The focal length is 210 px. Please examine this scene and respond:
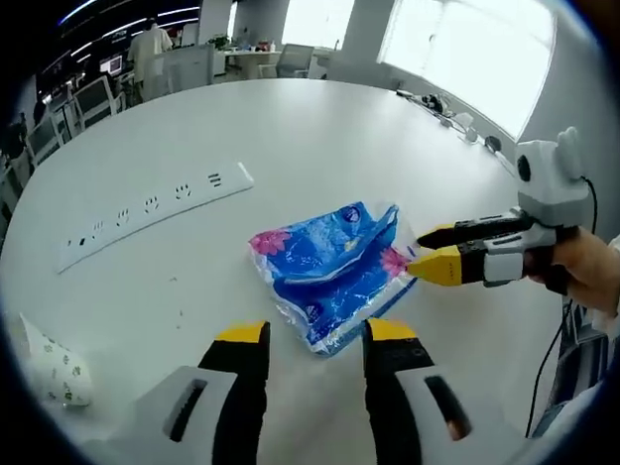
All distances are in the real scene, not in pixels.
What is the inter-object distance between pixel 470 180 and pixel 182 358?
0.585m

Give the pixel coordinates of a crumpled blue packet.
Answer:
(331, 267)

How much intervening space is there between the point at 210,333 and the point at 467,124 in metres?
1.459

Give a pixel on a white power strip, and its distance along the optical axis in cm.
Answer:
(152,212), 18.2 cm

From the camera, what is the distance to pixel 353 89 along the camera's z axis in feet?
2.327

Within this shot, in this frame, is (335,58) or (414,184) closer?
(414,184)

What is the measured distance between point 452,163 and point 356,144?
0.283m

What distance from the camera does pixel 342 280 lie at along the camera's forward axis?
0.161 m

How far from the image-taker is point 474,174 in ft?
1.380

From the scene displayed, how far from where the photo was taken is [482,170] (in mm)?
474

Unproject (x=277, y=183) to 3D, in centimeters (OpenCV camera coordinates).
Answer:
(-3.8, -5.7, 23.9)

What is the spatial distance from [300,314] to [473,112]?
217.5 cm

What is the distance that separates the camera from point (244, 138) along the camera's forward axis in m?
0.297

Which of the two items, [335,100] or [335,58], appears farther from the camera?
[335,58]

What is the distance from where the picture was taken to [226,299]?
5.79 inches

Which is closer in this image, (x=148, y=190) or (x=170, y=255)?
(x=170, y=255)

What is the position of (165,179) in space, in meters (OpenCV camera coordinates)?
(-0.186, -0.066, 0.215)

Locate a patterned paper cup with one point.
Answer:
[54, 366]

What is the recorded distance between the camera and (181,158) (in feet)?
0.809

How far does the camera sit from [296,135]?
1.068 ft

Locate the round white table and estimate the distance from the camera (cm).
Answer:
(319, 143), 32.0 cm
